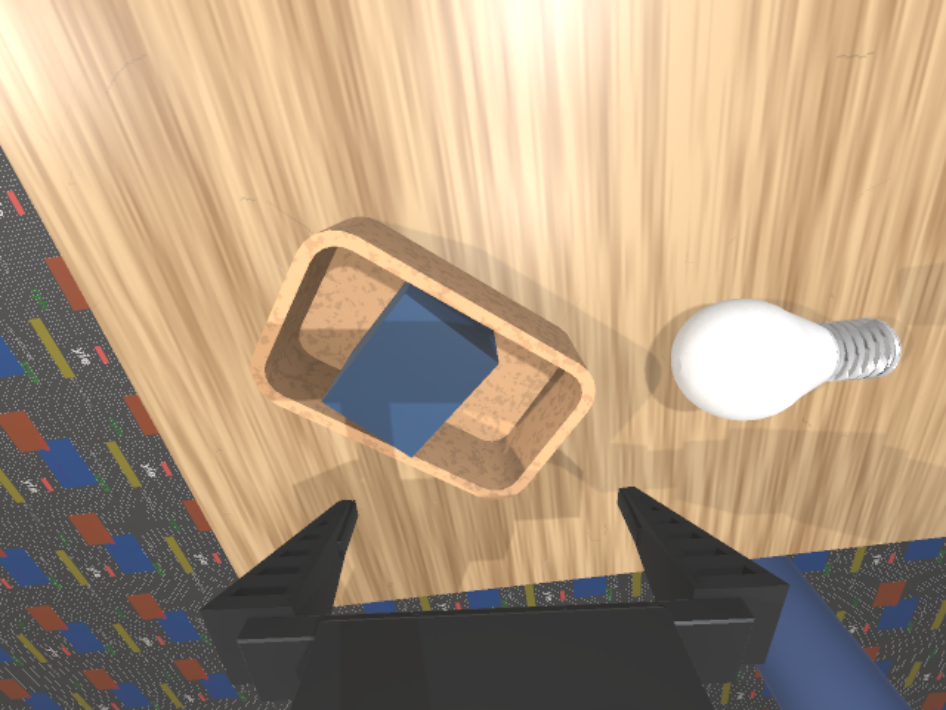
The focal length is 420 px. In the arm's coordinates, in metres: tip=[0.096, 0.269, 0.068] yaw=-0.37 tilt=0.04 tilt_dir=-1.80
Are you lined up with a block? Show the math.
Block: pixel (413, 369)
Spot straight below the gripper: (480, 399)
Offset right in the picture ≈ -0.024 m
Offset up in the picture ≈ 0.042 m
Picture right, in the arm's axes = (cos(yaw), sin(yaw)) = (cos(-0.37), sin(-0.37)) = (0.932, -0.362)
Picture up, in the arm's axes = (-sin(yaw), cos(yaw)) = (0.362, 0.932)
Move = offset right * picture right + offset up * picture up = -0.024 * (0.932, -0.362) + 0.042 * (0.362, 0.932) = (-0.007, 0.048) m
New position = tip + move = (0.096, 0.269) + (-0.007, 0.048) = (0.089, 0.317) m
Distance to move = sqrt((-0.007)^2 + 0.048^2) = 0.049 m
Lined up (within 0.02 m)? 0.049 >= 0.02, so no
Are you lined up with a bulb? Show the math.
Bulb: pixel (772, 357)
Spot straight below the gripper: (480, 399)
Offset right in the picture ≈ 0.108 m
Offset up in the picture ≈ 0.039 m
Picture right, in the arm's axes = (cos(yaw), sin(yaw)) = (cos(-0.37), sin(-0.37)) = (0.932, -0.362)
Picture up, in the arm's axes = (-sin(yaw), cos(yaw)) = (0.362, 0.932)
Move = offset right * picture right + offset up * picture up = 0.108 * (0.932, -0.362) + 0.039 * (0.362, 0.932) = (0.115, -0.003) m
New position = tip + move = (0.096, 0.269) + (0.115, -0.003) = (0.211, 0.266) m
Distance to move = sqrt(0.115^2 + (-0.003)^2) = 0.115 m
Lined up (within 0.02 m)? 0.115 >= 0.02, so no
